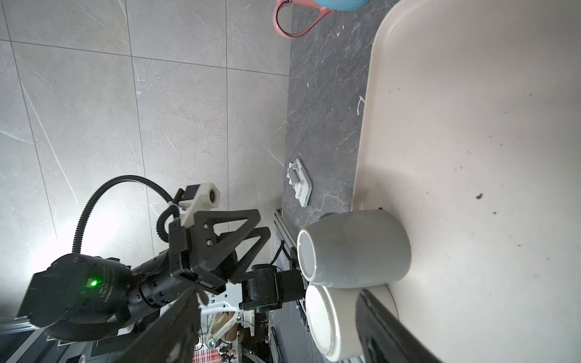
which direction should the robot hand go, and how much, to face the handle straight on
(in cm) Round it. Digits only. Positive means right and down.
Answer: 8, -16
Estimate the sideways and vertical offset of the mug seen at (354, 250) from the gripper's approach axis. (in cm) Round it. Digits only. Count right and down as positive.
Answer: 8, 6
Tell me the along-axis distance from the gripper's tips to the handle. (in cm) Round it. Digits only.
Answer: 33
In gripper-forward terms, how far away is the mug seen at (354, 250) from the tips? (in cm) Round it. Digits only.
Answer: 9
